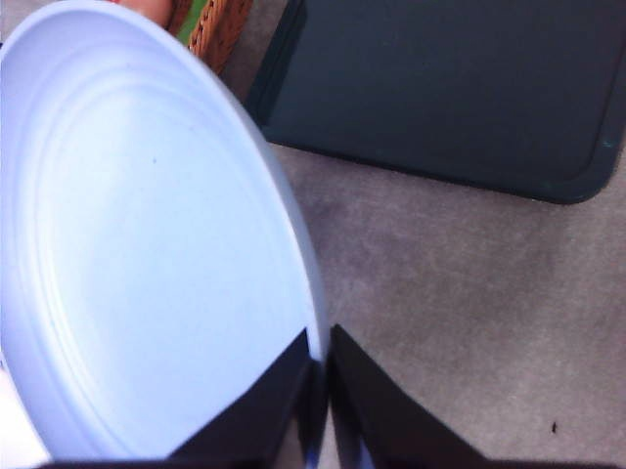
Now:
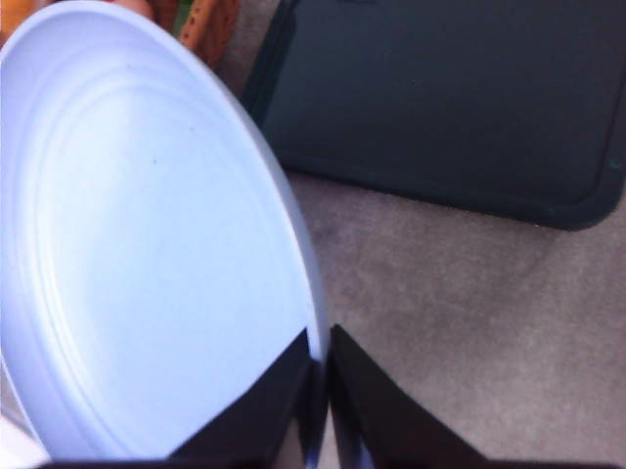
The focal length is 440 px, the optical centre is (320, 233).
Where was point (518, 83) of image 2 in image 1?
[519, 69]
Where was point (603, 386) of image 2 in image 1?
[591, 345]
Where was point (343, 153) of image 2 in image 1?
[353, 133]
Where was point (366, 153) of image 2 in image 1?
[374, 133]
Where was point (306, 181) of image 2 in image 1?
[316, 159]
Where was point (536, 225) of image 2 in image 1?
[533, 199]
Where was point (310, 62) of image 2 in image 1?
[322, 47]
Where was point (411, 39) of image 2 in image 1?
[419, 27]
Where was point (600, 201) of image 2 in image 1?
[592, 177]
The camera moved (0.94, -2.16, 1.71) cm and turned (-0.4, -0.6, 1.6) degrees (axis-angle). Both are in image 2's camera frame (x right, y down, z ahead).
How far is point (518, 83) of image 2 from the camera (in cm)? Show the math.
Same point in image 1: (519, 69)
Lens distortion: small
Without the rotation = (519, 69) rotated by (0.4, 0.6, -1.6) degrees = (520, 59)
Disparity in y = 59 - 83 = -24 px
Pixels from centre = 59 - 233 = -174 px
Depth = (focal length · move down - pixels from centre · move ahead) / disparity = (440 · (-2.16) - (-174) · 1.71) / (-24) = (-950.4 - (-297.54)) / (-24) = -652.86 / (-24) = 27.2 cm
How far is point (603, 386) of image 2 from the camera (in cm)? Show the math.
Same point in image 1: (591, 345)
Lens distortion: small
Without the rotation = (591, 345) rotated by (0.4, 0.6, -1.6) degrees = (600, 335)
Disparity in y = 335 - 386 = -51 px
Pixels from centre = 335 - 233 = 102 px
Depth = (focal length · move down - pixels from centre · move ahead) / disparity = (440 · (-2.16) - 102 · 1.71) / (-51) = (-950.4 - 174.42) / (-51) = -1124.82 / (-51) = 22.1 cm
